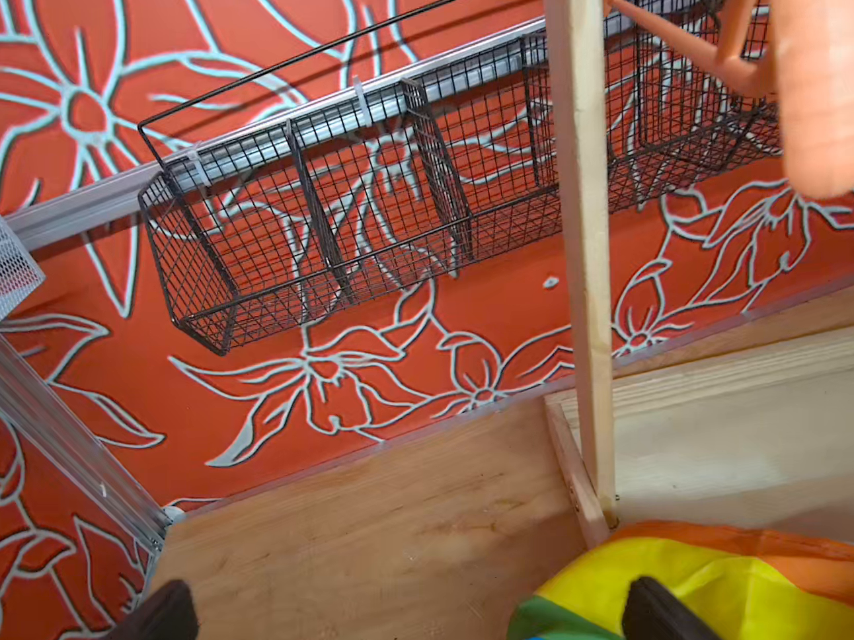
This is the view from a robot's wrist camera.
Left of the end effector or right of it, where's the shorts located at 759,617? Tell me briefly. I'd say right.
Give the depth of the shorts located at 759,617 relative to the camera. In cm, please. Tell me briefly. 23.6 cm or so.
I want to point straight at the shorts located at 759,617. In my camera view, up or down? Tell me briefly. That's a move down.
